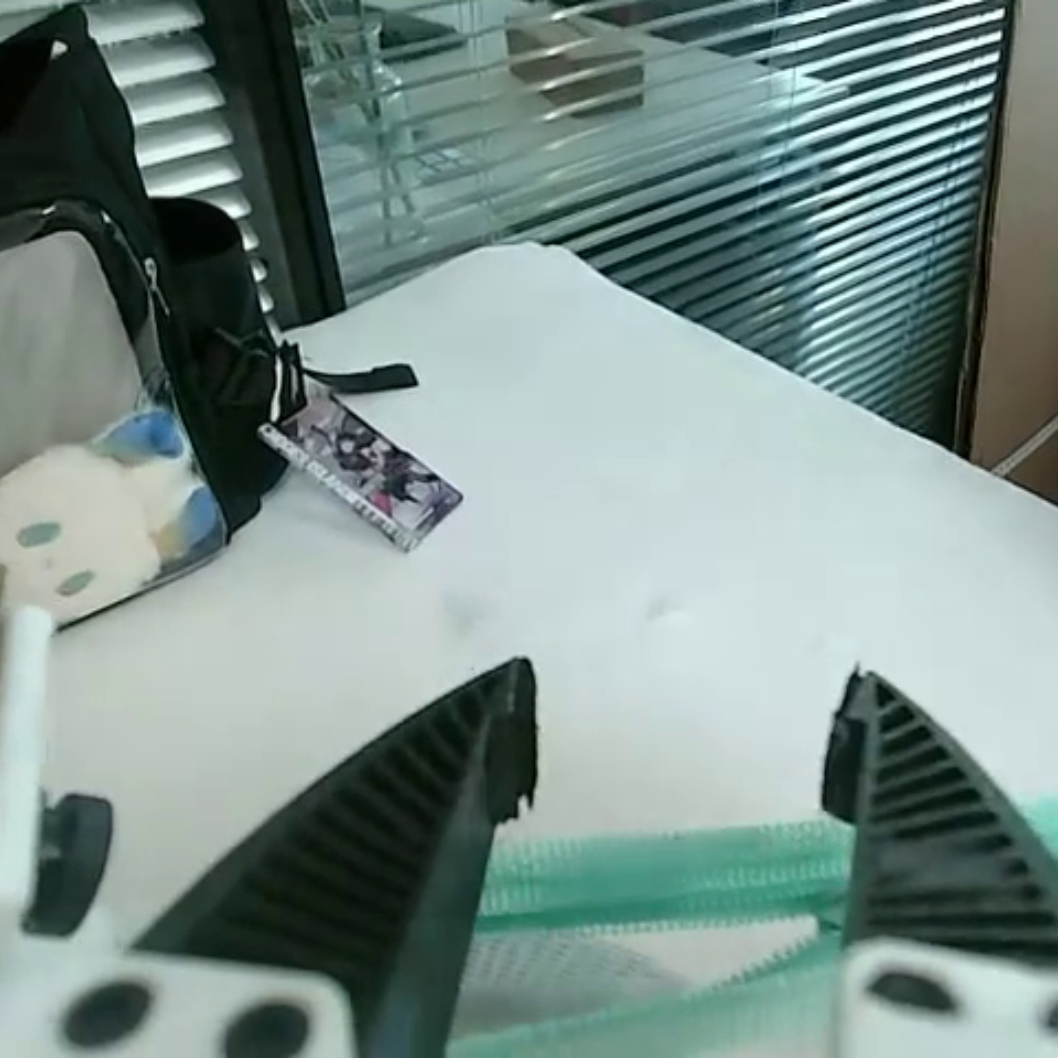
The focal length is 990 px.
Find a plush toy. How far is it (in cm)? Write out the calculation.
Pixel: (91, 519)
Opposite edges: (27, 460), (100, 606)
Apparent size = √((100 - 27)² + (606 - 460)²) = 163 px
True size ≈ 7.6 cm
Distance = focal length · true size / apparent size = 990 · 7.6 / 163 = 46.2 cm
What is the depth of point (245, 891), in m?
0.09
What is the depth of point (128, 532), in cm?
45.7
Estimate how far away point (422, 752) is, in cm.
11.1
